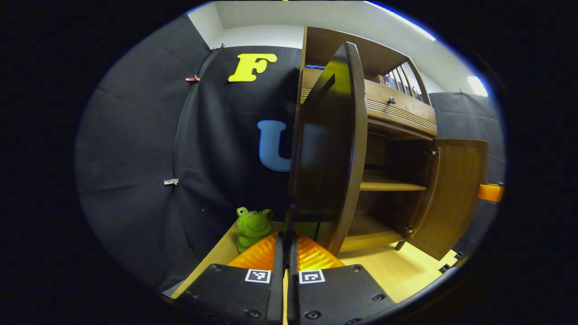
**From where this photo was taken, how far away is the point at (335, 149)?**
about 0.118m

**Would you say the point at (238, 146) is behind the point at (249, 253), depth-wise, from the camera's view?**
yes

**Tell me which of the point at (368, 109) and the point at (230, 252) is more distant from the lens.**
the point at (230, 252)

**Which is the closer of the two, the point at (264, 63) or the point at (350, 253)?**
the point at (350, 253)

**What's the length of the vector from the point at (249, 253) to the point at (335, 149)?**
about 0.119m

